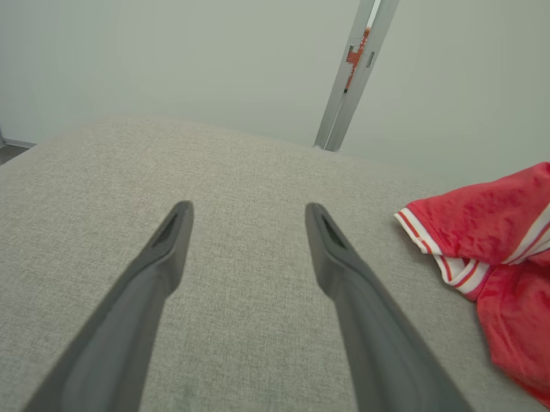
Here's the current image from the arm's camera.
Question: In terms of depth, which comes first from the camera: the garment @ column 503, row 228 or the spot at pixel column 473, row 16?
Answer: The garment @ column 503, row 228.

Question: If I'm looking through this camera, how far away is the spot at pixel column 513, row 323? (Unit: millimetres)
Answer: 226 mm.

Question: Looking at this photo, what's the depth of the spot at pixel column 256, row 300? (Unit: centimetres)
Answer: 21.3 cm.

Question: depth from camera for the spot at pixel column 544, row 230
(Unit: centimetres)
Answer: 23.3 cm.

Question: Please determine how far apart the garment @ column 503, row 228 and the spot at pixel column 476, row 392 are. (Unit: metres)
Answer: 0.130 m.

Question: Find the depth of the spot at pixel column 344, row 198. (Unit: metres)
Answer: 0.348 m.

